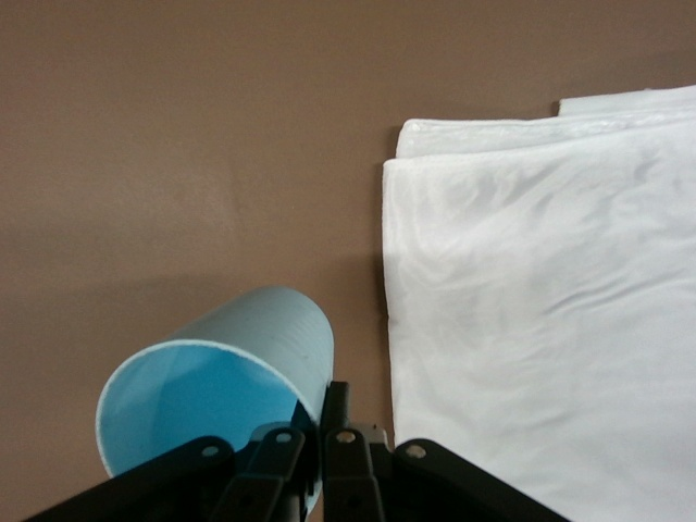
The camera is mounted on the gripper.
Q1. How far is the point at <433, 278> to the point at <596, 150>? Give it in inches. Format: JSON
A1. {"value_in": 5.8}

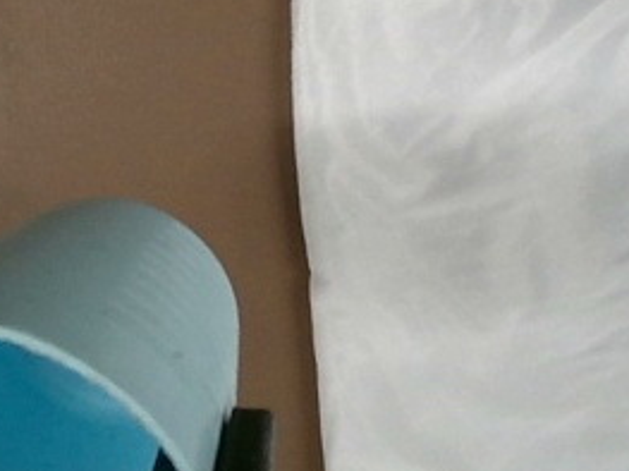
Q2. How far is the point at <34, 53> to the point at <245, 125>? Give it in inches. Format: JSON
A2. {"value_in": 3.3}

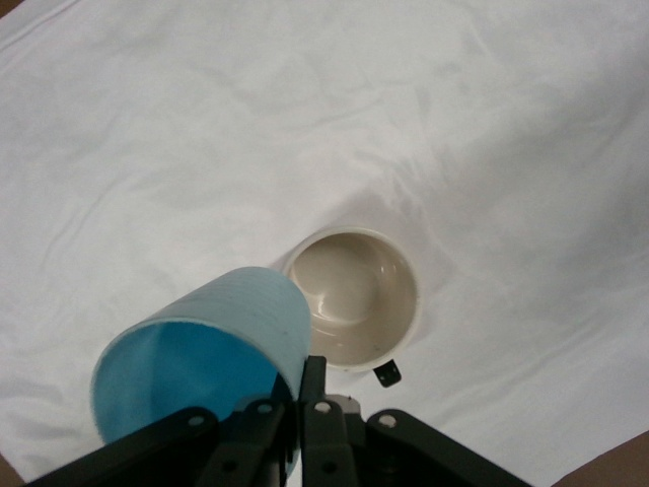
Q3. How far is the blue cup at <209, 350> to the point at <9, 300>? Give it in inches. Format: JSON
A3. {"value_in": 9.3}

